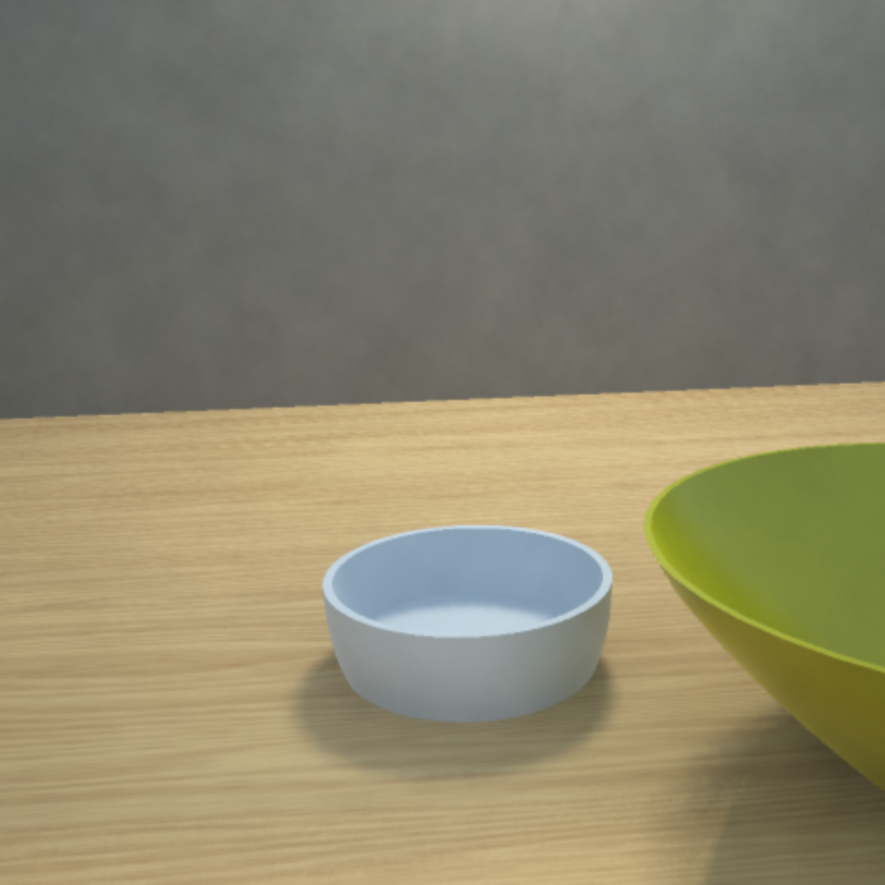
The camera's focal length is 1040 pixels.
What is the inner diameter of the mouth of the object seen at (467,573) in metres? 0.12
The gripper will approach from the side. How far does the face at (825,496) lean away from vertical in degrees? 37
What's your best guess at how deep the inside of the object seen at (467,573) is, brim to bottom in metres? 0.03
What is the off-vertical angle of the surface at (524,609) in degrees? 90
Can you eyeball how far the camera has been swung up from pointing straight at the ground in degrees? 75
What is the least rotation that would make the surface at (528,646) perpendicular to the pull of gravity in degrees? 88
